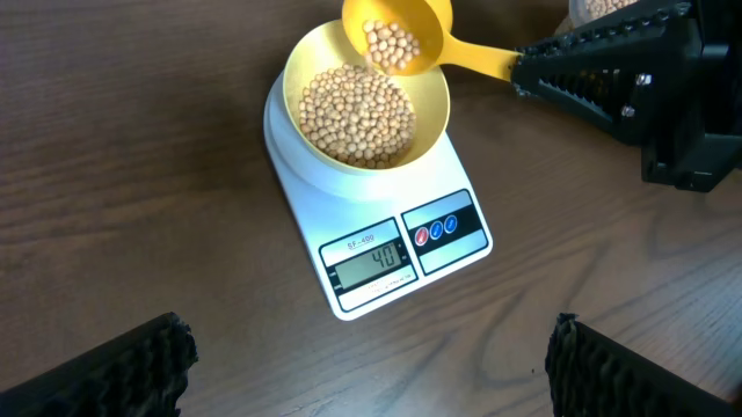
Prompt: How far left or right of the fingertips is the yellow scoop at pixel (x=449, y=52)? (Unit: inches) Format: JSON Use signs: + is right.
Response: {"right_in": 1.7}

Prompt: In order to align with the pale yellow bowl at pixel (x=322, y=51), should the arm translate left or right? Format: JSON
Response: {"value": "left"}

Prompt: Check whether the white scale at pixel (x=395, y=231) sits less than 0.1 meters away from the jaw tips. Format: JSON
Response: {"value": false}

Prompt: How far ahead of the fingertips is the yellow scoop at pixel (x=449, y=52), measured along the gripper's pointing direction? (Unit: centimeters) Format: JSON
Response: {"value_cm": 16.2}

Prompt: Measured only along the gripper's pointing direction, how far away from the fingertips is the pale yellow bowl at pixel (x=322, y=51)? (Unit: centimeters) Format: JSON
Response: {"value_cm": 23.3}

